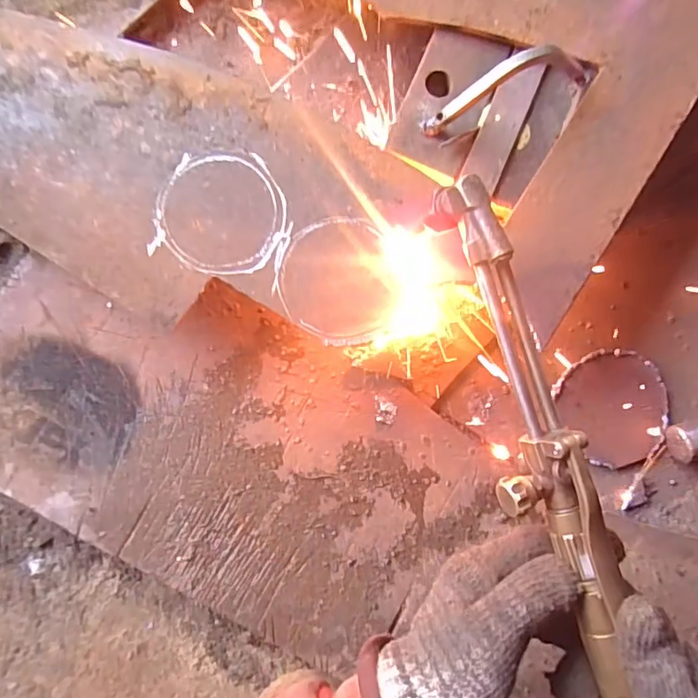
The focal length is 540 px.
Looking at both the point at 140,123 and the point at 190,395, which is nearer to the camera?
the point at 140,123

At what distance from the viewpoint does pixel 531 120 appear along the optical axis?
1.356 ft

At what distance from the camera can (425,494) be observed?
1.434 feet

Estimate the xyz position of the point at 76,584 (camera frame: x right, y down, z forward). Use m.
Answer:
(-0.228, 0.197, 0.449)

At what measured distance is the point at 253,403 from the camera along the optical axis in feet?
1.428

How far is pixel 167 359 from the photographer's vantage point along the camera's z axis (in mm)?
434

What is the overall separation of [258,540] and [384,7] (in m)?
0.420

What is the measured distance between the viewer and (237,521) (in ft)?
1.396

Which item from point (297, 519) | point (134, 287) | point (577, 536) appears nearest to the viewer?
point (577, 536)

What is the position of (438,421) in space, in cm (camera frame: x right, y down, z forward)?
(7.4, 6.0, 44.4)

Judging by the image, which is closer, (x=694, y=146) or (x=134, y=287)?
(x=134, y=287)

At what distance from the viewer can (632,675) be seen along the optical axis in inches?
11.07

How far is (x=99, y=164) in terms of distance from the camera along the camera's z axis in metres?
0.392

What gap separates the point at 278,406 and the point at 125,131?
23.6cm

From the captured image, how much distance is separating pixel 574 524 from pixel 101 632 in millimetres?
388

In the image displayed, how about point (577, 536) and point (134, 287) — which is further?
point (134, 287)

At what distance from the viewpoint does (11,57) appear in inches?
15.48

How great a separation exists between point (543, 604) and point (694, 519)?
25.0 cm

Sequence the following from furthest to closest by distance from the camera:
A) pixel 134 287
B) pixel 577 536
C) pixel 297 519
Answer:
pixel 297 519 → pixel 134 287 → pixel 577 536

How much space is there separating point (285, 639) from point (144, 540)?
0.438 feet

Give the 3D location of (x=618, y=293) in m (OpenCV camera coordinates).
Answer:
(0.234, -0.048, 0.465)

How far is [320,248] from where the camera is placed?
39.5 cm

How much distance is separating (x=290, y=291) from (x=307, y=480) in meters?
0.154
